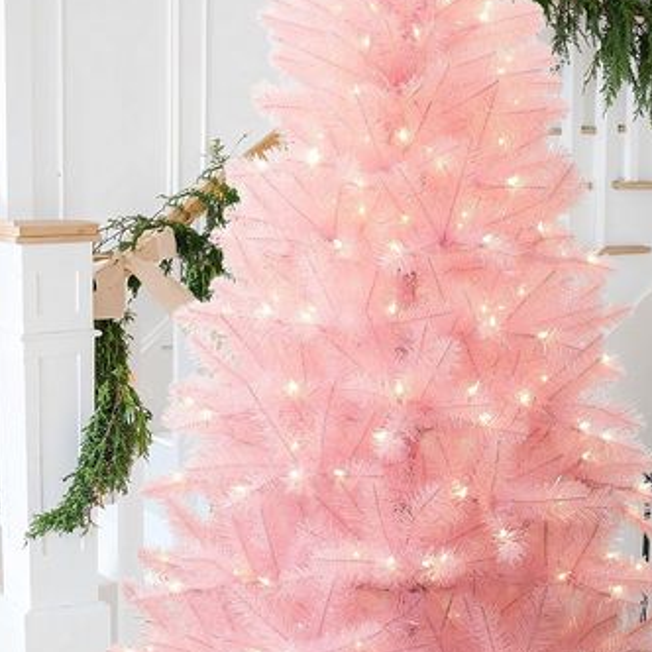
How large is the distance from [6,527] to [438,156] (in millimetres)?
1221

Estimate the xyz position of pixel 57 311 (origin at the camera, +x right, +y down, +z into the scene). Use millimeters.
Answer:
(-553, -30, 2831)

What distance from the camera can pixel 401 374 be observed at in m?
2.55

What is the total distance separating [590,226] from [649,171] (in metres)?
0.34

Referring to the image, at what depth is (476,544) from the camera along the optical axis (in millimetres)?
2567

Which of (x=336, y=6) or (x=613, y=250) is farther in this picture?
(x=613, y=250)

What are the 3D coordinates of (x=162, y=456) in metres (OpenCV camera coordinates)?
(-0.43, 0.35, 3.61)

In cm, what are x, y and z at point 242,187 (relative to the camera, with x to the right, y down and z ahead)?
(-16, -27, 271)

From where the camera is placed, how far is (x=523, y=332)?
103 inches

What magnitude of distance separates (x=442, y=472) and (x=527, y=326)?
322 millimetres

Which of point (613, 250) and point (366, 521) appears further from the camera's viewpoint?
point (613, 250)

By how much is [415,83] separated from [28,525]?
1.20 metres

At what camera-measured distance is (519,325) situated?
8.54 feet

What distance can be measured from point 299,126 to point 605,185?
4.58 ft

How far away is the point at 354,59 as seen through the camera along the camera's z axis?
8.56 feet

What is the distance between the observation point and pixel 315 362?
2.60 metres

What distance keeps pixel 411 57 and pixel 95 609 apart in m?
1.34

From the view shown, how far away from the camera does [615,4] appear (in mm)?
3655

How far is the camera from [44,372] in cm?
283

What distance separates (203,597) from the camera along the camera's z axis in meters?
2.71

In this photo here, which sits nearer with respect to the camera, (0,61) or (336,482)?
(336,482)
